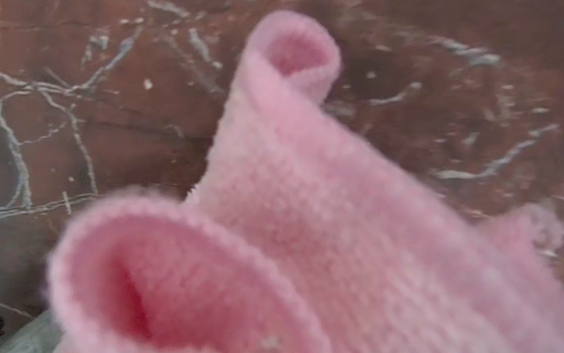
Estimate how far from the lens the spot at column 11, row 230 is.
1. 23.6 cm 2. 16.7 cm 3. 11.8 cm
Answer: 2.
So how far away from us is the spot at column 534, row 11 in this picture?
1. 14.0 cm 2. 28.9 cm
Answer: 1.
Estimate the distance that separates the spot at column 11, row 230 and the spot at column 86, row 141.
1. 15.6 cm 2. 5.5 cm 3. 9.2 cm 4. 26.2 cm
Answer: 2.
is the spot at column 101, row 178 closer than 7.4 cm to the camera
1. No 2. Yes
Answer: 1.
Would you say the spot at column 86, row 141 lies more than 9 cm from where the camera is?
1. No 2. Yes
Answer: 2.
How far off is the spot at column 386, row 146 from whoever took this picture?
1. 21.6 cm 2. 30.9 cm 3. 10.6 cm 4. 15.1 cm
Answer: 4.
